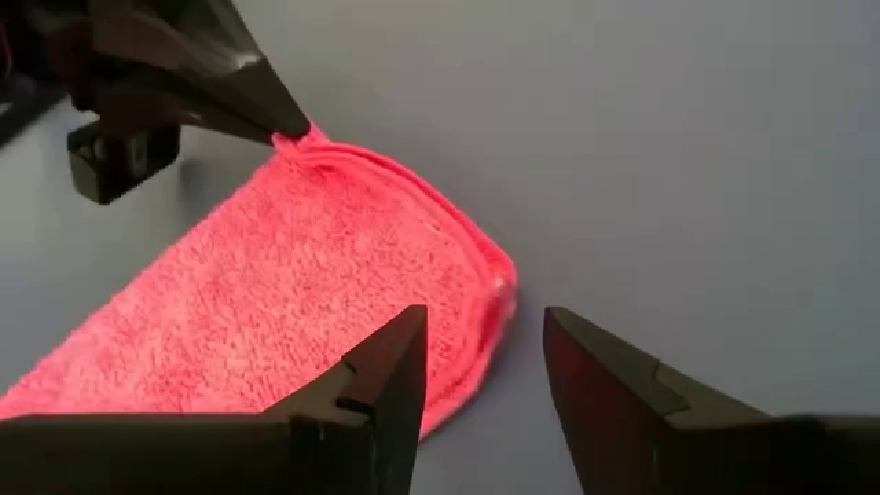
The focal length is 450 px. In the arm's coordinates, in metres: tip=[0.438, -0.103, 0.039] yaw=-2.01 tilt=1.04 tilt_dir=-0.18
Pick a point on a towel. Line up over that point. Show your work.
Towel: pixel (334, 245)
Where the gripper would land: (516, 364)
Gap right in the picture: about -0.068 m
Gap up in the picture: about 0.058 m
Picture right, in the arm's axes = (cos(yaw), sin(yaw)) = (cos(-2.01), sin(-2.01)) = (-0.425, -0.905)
Picture up, in the arm's axes = (-sin(yaw), cos(yaw)) = (0.905, -0.425)
Move = gap right * picture right + gap up * picture up = -0.068 * (-0.425, -0.905) + 0.058 * (0.905, -0.425) = (0.081, 0.037) m
New position = tip + move = (0.438, -0.103) + (0.081, 0.037) = (0.519, -0.066) m
Distance to move = sqrt(0.081^2 + 0.037^2) = 0.089 m
Lined up before moving (within 0.02 m)? 0.089 >= 0.02, so no
